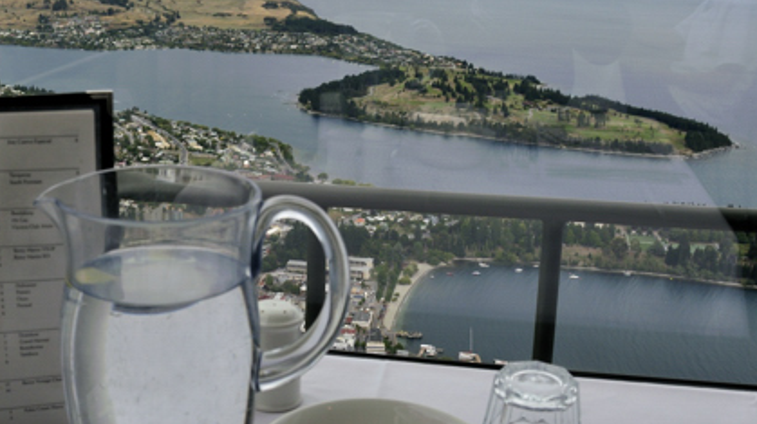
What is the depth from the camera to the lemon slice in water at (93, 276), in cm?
57.8
